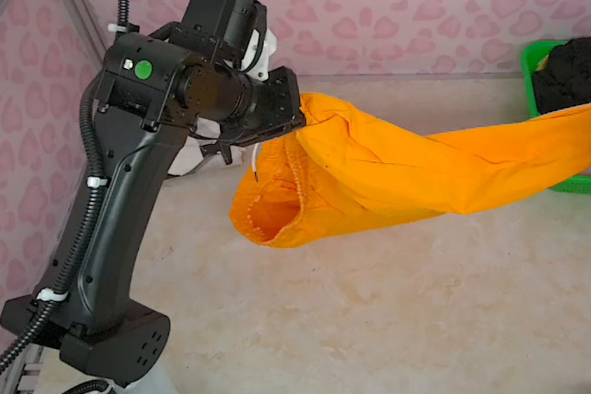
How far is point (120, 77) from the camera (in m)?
0.425
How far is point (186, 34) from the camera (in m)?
0.481
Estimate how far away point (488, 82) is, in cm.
123.2
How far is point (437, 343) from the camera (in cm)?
85.6
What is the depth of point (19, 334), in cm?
42.1
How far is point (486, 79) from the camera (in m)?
1.253
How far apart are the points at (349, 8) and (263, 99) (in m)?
0.620
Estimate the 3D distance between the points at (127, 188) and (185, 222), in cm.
60.5
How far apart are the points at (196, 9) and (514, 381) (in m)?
0.729
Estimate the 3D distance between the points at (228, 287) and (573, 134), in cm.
61.9
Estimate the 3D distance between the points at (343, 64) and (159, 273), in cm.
60.8
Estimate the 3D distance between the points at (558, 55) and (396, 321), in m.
0.677
